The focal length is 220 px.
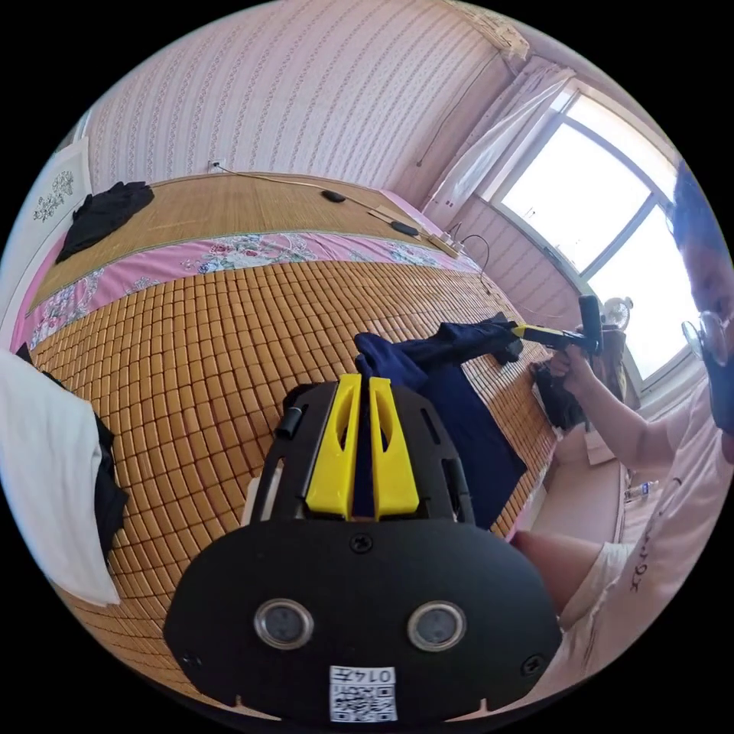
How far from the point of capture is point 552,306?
144.6 cm

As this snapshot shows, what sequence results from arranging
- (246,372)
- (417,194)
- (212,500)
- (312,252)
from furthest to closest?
1. (417,194)
2. (312,252)
3. (246,372)
4. (212,500)

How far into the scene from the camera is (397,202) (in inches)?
57.30

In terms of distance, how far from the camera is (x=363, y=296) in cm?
63.1

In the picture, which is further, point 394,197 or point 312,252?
point 394,197

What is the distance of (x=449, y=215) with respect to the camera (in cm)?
180.2

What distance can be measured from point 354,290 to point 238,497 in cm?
60.1

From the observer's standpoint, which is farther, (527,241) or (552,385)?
(527,241)

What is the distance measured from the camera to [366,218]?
1.01 metres

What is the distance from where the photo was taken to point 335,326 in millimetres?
529

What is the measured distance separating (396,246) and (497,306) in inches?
27.25

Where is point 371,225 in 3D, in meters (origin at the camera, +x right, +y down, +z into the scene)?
(0.010, -0.792, 0.976)

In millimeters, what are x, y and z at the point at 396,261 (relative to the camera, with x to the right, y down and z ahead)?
(118, -492, 856)

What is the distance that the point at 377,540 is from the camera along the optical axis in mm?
47

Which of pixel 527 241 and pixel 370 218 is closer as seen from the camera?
pixel 370 218

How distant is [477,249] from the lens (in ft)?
6.03

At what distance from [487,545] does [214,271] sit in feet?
2.30

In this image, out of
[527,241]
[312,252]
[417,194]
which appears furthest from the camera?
[417,194]

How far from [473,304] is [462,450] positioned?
76.3 centimetres

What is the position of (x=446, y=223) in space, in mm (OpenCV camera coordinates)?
(816, -1593, 1849)

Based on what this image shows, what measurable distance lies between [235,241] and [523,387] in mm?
1227

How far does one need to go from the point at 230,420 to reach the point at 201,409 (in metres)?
0.06

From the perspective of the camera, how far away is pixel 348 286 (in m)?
0.63
